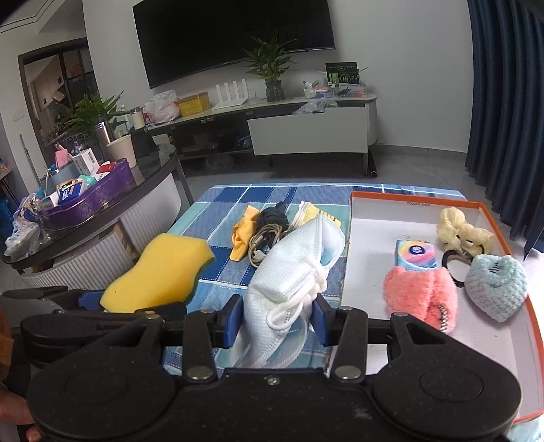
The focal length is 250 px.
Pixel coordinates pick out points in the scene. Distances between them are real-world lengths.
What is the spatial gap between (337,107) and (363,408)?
4.117 feet

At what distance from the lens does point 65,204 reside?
0.42 meters

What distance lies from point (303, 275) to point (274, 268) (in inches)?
0.59

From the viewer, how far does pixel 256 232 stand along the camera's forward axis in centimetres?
40.1

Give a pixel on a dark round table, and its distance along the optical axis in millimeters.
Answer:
(101,210), 495 millimeters

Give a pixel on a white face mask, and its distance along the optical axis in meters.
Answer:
[292, 269], 0.123 meters

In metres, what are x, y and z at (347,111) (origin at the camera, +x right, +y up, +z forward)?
(0.351, 0.604, 1.060)

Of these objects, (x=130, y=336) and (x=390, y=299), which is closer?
(x=130, y=336)

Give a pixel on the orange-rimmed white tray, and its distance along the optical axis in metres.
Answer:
(375, 360), 0.217 metres

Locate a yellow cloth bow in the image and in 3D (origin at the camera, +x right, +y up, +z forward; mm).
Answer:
[242, 238], at (-47, 1, 385)

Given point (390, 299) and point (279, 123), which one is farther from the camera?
point (279, 123)

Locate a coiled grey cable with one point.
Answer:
[263, 243]

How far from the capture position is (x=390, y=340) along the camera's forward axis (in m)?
0.08

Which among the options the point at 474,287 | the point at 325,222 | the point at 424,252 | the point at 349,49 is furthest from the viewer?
the point at 349,49

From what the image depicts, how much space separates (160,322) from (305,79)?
163.3 cm

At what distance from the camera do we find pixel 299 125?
3.842ft

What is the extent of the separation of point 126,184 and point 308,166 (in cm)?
118.1

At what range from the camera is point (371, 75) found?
125.3cm

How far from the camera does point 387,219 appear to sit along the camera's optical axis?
0.38m

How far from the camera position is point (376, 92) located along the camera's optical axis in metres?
1.32

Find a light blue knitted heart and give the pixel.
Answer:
(496, 289)

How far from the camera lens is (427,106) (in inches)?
49.54

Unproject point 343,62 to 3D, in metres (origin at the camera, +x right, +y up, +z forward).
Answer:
(0.414, 1.046, 1.201)
